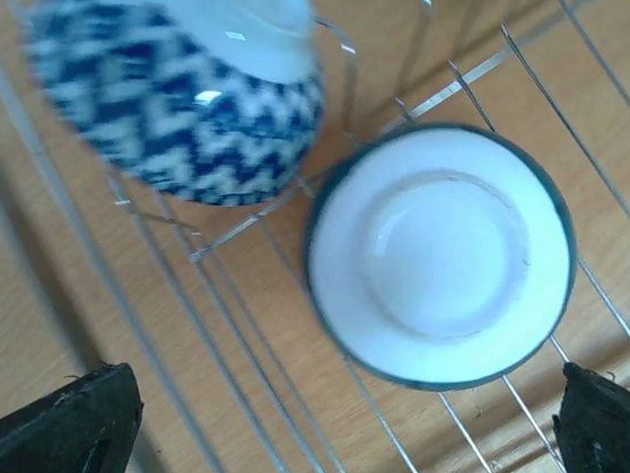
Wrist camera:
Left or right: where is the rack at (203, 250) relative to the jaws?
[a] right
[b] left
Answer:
b
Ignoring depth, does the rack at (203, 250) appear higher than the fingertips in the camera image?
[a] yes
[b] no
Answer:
a
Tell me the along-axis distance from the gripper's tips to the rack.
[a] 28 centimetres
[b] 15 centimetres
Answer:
b
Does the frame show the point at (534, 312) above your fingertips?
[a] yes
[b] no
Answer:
a
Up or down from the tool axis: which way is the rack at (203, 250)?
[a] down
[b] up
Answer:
a
